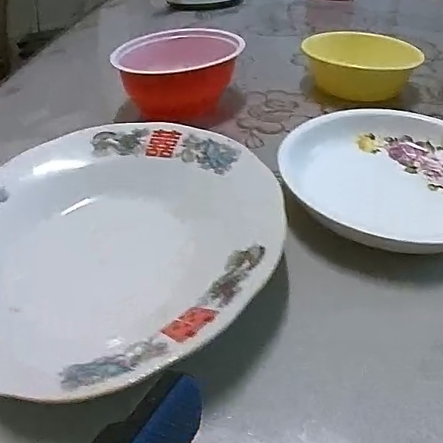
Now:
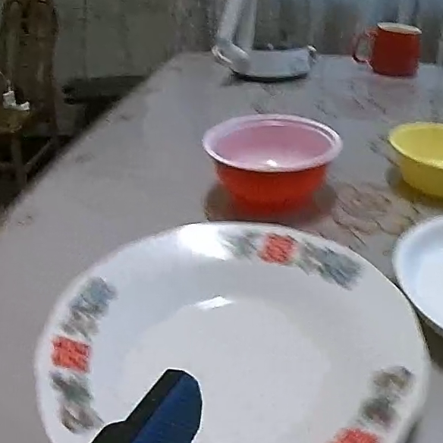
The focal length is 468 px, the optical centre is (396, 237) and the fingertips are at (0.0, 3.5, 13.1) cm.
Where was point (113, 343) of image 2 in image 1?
out of view
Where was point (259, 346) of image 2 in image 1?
[135, 237]
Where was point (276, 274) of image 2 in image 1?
[158, 167]
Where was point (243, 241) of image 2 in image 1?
[130, 139]
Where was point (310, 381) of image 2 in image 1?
[176, 266]
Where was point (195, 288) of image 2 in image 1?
[82, 186]
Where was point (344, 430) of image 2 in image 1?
[189, 309]
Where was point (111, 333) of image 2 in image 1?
out of view
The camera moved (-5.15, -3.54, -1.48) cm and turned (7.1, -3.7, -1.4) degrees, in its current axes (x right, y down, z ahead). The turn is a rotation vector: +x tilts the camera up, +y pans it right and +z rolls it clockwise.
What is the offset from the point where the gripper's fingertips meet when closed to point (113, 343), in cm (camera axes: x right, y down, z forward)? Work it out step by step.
In image 1: out of view, so can't triangulate
Depth ~ 21.3 cm
Right of the camera ~ -15.2 cm
Down from the camera ~ 5.7 cm
Offset = (right, down, depth) - fingertips = (-15.2, 5.7, 21.3) - (0.0, 3.5, 13.1) = (-15.2, 2.2, 8.2) cm
Is that point where the fingertips would close? no
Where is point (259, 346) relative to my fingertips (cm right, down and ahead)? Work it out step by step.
In image 1: (135, 237)
Lens distortion: too large to triangulate
Depth ~ 25.1 cm
Right of the camera ~ -7.7 cm
Down from the camera ~ 6.1 cm
Offset = (right, down, depth) - fingertips = (-7.7, 6.1, 25.1) - (0.0, 3.5, 13.1) = (-7.7, 2.6, 12.0) cm
Is that point where the fingertips would close? no
